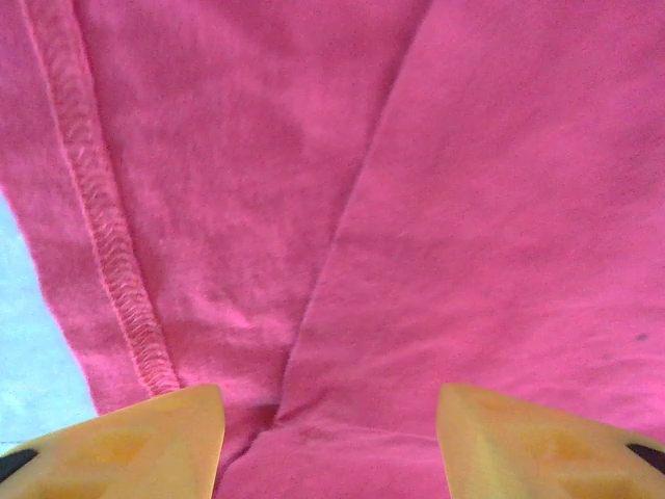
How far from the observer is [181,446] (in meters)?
0.069

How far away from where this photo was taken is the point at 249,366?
0.112 metres

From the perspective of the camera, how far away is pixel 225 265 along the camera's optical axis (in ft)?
0.316

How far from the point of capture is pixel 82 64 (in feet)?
0.242

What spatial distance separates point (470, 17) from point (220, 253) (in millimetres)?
74

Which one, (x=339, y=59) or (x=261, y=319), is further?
(x=261, y=319)

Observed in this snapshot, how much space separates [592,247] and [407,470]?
0.327 ft

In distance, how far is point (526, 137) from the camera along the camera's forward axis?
96 millimetres

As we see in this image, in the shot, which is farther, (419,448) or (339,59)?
(419,448)

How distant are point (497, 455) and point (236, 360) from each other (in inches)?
2.73

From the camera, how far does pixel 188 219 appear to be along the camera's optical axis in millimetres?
90

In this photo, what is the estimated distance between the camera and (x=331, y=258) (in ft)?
0.330

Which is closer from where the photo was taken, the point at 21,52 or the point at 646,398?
the point at 21,52

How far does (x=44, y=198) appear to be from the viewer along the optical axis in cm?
8.3

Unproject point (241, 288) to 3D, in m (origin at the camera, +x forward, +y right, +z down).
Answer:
(0.100, -0.021, 0.009)

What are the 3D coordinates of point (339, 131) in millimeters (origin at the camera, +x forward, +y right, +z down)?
(87, 3, -26)

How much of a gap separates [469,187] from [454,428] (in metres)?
0.055
